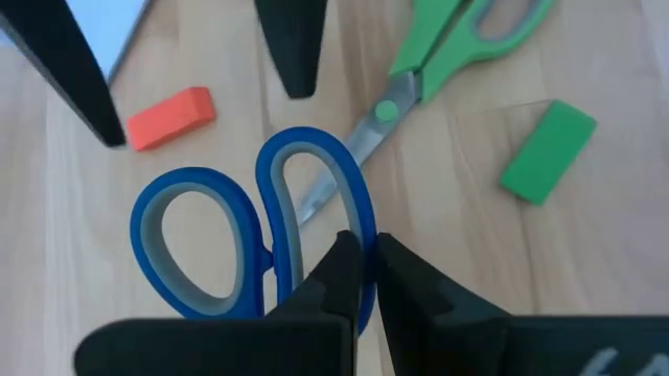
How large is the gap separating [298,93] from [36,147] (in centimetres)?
19.8

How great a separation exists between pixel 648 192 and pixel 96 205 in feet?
0.909

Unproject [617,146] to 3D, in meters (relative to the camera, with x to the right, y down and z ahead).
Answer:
(0.125, -0.020, 0.149)

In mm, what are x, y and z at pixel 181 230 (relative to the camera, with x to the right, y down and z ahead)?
(-84, 21, 181)

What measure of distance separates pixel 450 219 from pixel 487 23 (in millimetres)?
99

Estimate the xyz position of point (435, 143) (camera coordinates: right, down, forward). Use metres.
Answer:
(0.048, -0.023, 0.163)

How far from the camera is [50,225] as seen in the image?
0.645 feet

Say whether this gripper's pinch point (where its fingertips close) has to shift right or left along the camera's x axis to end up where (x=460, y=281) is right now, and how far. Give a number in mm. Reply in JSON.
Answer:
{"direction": "right", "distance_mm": 46}

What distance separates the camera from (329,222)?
0.550 feet

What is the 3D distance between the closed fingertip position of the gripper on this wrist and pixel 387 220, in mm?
55

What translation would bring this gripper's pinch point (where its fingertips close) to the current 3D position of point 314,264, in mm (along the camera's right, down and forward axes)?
(-21, 17, 57)

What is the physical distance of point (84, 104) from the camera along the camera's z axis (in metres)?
0.072

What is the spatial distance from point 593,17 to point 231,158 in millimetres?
190

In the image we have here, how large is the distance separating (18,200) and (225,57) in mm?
153

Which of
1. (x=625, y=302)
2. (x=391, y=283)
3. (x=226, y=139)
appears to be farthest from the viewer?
(x=226, y=139)

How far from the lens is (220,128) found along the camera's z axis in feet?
0.606

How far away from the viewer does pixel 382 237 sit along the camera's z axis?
0.103m

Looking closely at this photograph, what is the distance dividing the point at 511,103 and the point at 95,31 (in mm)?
240

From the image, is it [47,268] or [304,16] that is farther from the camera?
[47,268]

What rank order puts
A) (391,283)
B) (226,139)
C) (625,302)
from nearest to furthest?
(391,283) → (625,302) → (226,139)

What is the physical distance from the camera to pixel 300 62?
0.101m

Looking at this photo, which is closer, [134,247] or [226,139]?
[134,247]

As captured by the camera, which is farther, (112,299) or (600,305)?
(112,299)

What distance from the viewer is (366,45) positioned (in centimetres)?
17.6

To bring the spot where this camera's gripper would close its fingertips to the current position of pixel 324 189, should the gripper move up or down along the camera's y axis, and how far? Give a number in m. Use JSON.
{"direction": "up", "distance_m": 0.020}

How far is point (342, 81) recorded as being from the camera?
0.576 feet

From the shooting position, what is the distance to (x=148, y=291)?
0.591 ft
